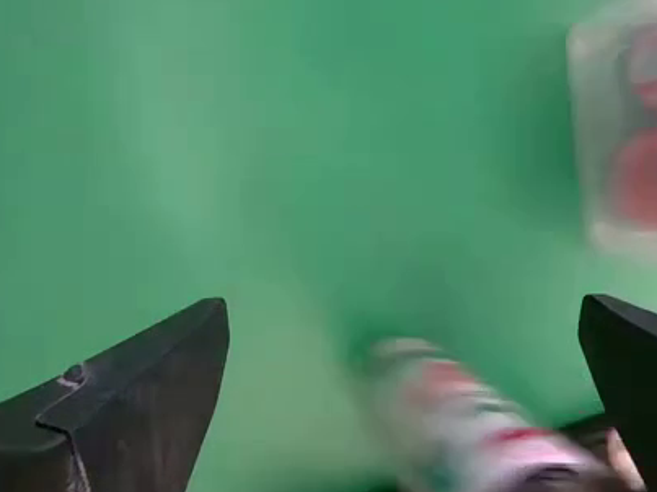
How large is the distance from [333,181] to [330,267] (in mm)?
48

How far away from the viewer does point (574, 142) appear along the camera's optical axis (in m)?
0.31

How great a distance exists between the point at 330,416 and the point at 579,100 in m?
0.24

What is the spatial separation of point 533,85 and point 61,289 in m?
0.28

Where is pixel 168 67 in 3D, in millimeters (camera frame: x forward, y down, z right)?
(272, -91, -80)

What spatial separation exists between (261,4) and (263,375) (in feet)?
0.65

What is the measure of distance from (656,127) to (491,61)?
0.322 ft

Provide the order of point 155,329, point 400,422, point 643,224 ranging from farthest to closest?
point 643,224 > point 400,422 > point 155,329

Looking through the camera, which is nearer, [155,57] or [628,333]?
[628,333]

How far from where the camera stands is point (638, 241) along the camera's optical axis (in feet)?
0.97

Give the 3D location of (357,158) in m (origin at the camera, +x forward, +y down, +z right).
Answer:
(0.292, -0.048, 0.017)

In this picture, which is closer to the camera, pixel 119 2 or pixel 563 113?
pixel 119 2

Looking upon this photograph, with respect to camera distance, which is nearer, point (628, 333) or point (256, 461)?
point (628, 333)

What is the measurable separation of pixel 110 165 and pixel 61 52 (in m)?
0.06

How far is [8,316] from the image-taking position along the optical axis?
0.27 metres

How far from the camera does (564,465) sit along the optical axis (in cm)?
18.1

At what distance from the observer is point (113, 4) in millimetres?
266

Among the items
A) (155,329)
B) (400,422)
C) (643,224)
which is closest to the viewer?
(155,329)

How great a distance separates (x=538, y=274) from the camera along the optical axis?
1.042ft

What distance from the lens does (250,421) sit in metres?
0.29

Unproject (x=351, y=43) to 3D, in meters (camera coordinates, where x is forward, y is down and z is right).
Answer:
(0.287, -0.111, 0.013)

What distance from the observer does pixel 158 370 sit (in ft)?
0.26

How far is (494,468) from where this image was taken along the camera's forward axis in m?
0.19
